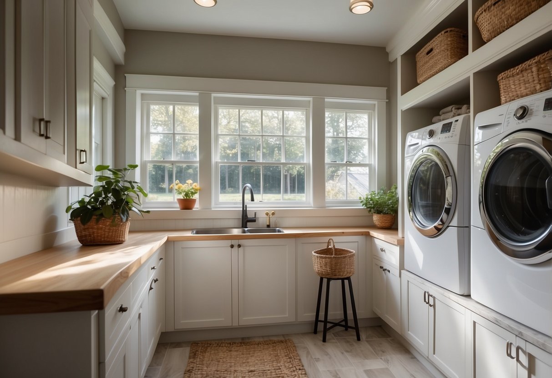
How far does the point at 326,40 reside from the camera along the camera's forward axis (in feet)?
10.6

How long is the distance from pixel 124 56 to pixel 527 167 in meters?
3.14

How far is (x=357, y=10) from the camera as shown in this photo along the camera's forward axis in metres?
2.28

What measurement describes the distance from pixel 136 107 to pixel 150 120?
19 cm

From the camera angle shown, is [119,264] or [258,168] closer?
[119,264]

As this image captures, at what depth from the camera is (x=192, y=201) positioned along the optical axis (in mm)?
3004

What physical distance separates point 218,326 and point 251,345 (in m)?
0.30

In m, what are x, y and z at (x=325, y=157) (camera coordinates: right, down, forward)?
(0.52, -0.33, 3.36)

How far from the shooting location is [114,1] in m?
2.56

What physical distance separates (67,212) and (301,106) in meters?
2.29

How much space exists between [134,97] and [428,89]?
2488mm

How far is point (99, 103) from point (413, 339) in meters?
3.07

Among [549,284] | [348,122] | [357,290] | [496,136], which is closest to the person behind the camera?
[549,284]

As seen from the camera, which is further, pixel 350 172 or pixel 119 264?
pixel 350 172

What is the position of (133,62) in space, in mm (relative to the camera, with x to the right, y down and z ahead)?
(-1317, -1176, 2975)

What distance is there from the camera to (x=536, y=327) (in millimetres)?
1333

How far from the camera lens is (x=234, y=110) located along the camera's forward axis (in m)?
3.23

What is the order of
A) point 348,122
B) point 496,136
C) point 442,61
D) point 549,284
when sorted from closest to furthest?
point 549,284 < point 496,136 < point 442,61 < point 348,122

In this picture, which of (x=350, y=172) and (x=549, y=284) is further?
(x=350, y=172)

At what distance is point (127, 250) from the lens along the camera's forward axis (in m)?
1.80

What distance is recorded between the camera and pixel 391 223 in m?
3.05

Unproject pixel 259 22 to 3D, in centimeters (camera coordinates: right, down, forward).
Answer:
(-15, -149, 287)

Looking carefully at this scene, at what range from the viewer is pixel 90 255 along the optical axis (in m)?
1.64
